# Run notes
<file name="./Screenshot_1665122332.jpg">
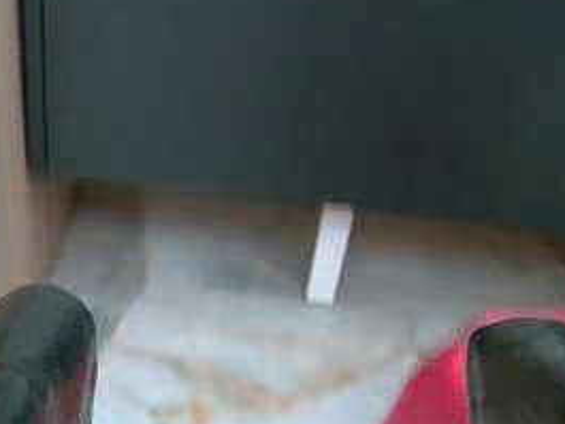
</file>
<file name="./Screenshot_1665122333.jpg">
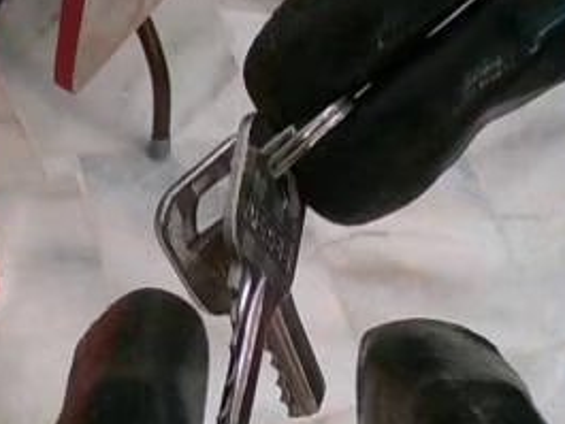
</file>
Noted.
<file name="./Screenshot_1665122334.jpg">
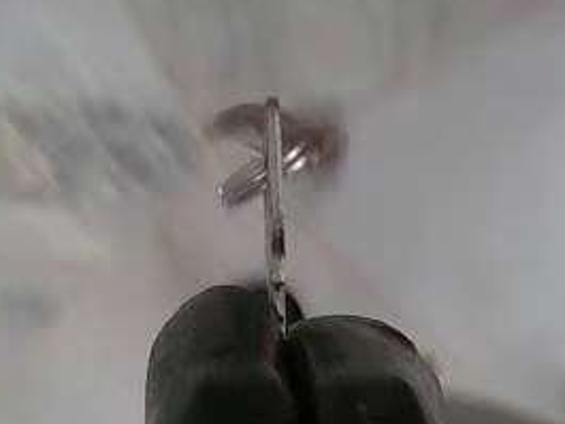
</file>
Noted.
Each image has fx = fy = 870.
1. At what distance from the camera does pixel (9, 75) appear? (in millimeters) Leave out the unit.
643
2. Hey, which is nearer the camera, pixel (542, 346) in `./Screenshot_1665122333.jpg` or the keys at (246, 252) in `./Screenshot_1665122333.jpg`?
keys at (246, 252) in `./Screenshot_1665122333.jpg`
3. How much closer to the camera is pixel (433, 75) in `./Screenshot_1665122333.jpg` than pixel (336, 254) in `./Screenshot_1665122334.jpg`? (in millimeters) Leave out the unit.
537
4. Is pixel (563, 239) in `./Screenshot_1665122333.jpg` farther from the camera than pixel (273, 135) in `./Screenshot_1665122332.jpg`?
yes
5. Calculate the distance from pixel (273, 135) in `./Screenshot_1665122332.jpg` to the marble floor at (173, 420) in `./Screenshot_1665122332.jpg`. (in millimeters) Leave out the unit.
345
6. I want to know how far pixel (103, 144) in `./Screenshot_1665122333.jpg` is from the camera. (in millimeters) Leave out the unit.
1009
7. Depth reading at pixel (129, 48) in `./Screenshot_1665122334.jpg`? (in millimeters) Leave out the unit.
649
